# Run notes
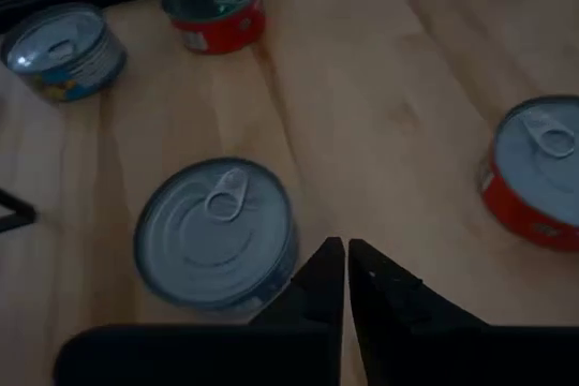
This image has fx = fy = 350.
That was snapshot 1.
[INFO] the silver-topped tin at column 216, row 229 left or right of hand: Left.
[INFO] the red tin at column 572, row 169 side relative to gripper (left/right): Right.
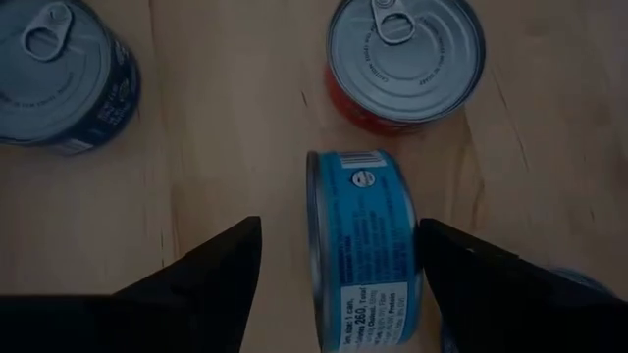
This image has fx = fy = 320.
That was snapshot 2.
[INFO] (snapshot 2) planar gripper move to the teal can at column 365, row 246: 0.007m right and 0.002m down.
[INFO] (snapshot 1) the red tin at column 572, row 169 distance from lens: 0.179m.
